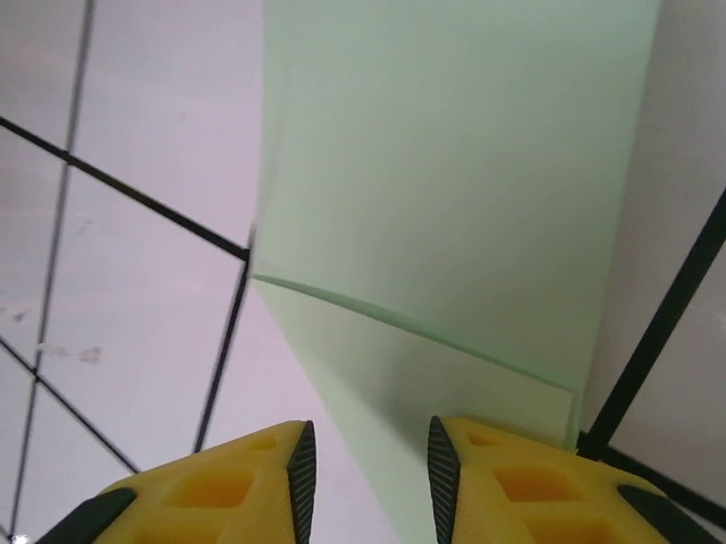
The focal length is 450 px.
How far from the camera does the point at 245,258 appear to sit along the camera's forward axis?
0.134 m

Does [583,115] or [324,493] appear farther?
[324,493]

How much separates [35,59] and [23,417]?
16.0cm

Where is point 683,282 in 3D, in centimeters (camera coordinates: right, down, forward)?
(6.0, 0.1, 8.3)

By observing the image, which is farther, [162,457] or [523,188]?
[162,457]

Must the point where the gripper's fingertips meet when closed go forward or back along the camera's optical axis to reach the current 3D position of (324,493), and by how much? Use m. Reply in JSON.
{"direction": "forward", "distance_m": 0.035}

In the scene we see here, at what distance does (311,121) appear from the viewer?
0.388ft

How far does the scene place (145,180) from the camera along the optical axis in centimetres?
15.2

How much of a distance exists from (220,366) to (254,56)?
9.4 cm

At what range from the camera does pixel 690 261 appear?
82 millimetres

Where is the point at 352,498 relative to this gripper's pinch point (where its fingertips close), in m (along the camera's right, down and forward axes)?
(-0.005, 0.027, 0.030)

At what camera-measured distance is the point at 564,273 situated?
0.303 feet

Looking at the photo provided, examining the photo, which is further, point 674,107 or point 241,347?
point 241,347

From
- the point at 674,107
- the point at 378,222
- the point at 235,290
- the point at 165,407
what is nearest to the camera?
the point at 674,107

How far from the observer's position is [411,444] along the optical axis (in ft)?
0.371

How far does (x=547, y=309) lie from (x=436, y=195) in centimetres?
3.5

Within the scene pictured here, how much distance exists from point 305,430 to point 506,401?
4.5cm

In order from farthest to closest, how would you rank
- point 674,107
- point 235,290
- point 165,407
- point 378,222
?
1. point 165,407
2. point 235,290
3. point 378,222
4. point 674,107

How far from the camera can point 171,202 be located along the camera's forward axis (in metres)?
0.147

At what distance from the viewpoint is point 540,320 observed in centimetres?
9.5

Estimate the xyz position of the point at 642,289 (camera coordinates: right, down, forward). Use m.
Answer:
(0.054, 0.002, 0.086)

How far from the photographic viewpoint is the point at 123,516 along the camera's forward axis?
0.190ft

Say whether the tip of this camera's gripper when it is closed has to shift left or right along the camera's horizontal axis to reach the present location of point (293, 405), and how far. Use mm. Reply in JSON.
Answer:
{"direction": "left", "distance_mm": 22}

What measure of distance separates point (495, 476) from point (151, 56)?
0.514 feet

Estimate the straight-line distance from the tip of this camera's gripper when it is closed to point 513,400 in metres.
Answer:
0.033

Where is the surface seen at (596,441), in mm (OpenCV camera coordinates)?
(49, 34, 92)

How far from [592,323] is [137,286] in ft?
0.476
